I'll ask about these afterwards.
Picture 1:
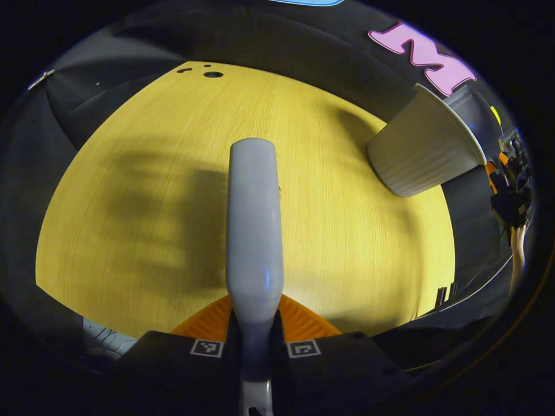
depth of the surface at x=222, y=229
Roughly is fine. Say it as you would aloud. Seventeen centimetres.
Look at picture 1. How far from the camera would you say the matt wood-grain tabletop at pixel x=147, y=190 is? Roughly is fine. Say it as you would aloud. Fifteen centimetres.
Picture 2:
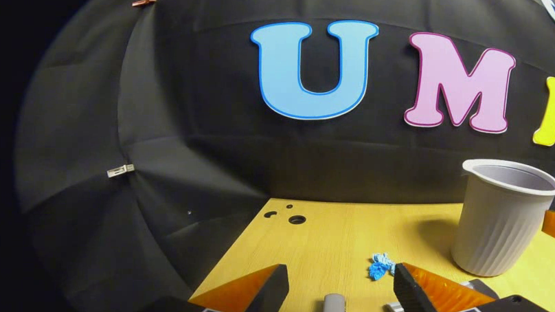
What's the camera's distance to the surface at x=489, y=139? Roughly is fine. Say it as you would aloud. Forty-one centimetres.
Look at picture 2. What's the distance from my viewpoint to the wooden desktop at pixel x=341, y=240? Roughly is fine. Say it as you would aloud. Fifty-two centimetres.
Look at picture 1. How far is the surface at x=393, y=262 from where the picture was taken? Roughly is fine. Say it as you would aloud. Twenty-three centimetres.
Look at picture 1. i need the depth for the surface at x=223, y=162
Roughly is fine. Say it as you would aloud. Twenty centimetres.
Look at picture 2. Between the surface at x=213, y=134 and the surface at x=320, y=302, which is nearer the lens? The surface at x=320, y=302.
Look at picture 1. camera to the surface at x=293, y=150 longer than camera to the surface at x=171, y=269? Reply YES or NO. YES.
